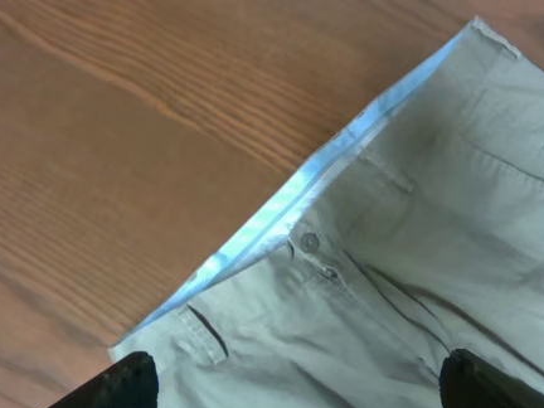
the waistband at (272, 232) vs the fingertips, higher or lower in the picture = higher
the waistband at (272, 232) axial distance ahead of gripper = 23 centimetres
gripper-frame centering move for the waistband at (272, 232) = 2 centimetres to the left; 8 centimetres down
